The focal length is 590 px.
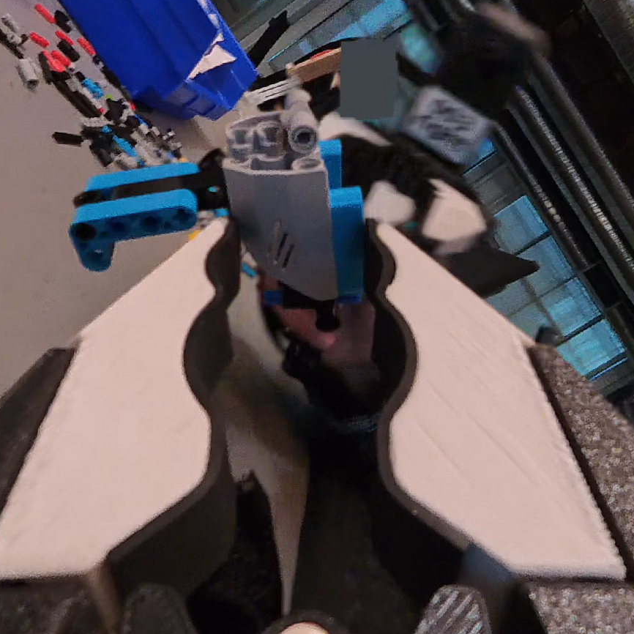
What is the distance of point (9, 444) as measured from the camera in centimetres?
7.7

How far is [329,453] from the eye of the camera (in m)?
0.400

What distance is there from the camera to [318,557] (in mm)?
290

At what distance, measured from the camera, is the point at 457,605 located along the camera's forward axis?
6.1 centimetres

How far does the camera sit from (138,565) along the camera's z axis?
66 mm

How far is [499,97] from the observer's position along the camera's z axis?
0.992 feet

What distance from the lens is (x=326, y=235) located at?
0.465ft

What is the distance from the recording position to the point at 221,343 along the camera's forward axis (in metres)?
0.105

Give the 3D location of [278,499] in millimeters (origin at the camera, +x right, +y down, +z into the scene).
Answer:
(-21, 94, 317)

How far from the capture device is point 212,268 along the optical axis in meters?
0.113
